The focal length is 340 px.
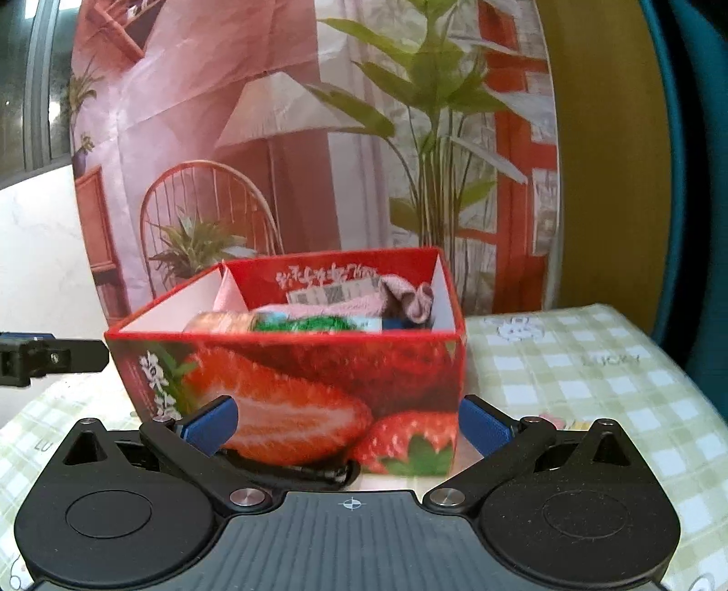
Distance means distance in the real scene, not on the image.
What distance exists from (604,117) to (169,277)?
0.955 m

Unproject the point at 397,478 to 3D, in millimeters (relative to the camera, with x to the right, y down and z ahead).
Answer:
(38, 125, 241)

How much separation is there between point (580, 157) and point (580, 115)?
0.076 m

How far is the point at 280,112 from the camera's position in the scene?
502 millimetres

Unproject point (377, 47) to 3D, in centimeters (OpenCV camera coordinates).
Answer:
(4.6, -44.2, 42.6)

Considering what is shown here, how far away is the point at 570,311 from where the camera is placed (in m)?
0.472

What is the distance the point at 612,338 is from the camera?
1.207 feet

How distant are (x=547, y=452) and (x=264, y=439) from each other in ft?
0.741

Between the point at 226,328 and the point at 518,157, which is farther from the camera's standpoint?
the point at 518,157

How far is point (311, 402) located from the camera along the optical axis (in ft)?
0.737

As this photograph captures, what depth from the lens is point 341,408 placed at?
0.728ft

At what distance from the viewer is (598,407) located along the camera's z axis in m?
0.261

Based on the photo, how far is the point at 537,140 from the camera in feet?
1.390

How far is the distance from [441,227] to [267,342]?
439 mm

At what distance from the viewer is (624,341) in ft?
1.154

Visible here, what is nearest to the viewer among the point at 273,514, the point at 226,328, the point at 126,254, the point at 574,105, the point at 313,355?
the point at 273,514

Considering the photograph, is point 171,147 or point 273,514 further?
point 171,147

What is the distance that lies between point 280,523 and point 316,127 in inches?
22.79

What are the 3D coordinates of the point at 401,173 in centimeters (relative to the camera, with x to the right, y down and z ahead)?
(8.7, -24.0, 52.8)

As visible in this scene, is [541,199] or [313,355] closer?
[313,355]

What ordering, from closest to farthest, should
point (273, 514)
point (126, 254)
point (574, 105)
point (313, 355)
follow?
1. point (273, 514)
2. point (313, 355)
3. point (574, 105)
4. point (126, 254)

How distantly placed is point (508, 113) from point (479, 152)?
87mm

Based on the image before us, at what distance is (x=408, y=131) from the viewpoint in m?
0.489
